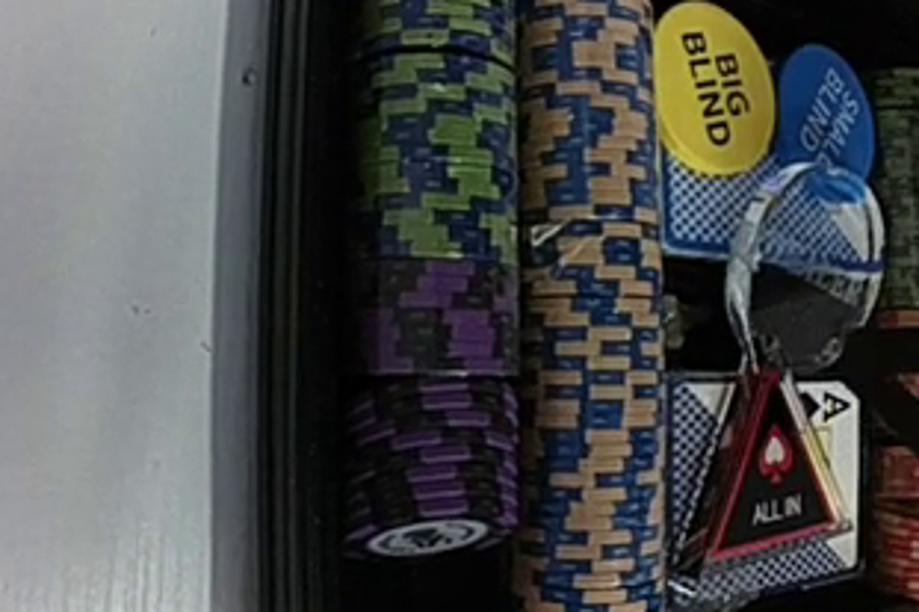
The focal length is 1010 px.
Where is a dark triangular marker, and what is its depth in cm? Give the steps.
Pixel: (769, 480)
Opposite edges: (730, 402), (768, 548)
Apparent span = √((768 - 730)² + (548 - 402)²) = 151 px
True span ≈ 4.2 cm
Depth = focal length · true span / apparent span = 1010 · 4.2 / 151 = 28.1 cm
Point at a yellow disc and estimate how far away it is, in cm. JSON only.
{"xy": [716, 102], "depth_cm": 27.1}
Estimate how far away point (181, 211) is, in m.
0.223
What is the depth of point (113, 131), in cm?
21.6
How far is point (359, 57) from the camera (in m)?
0.212
